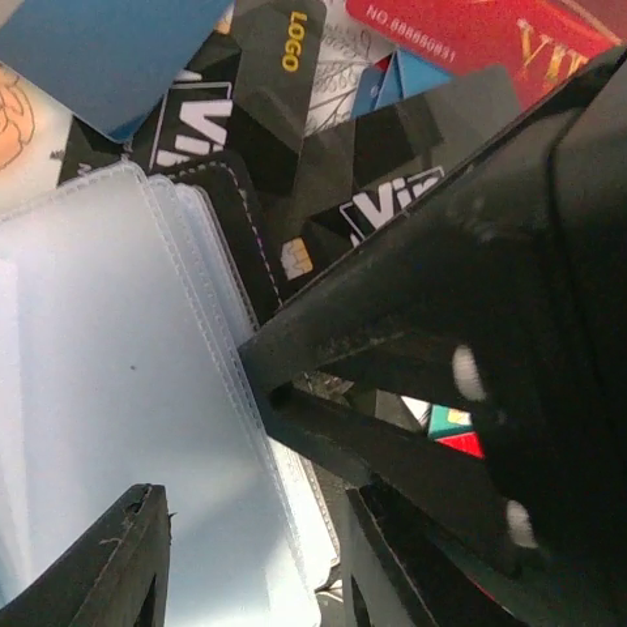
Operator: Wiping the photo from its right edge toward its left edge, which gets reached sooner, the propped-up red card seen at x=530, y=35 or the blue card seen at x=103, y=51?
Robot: the propped-up red card
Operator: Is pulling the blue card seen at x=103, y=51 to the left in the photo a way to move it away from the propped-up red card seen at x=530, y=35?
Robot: yes
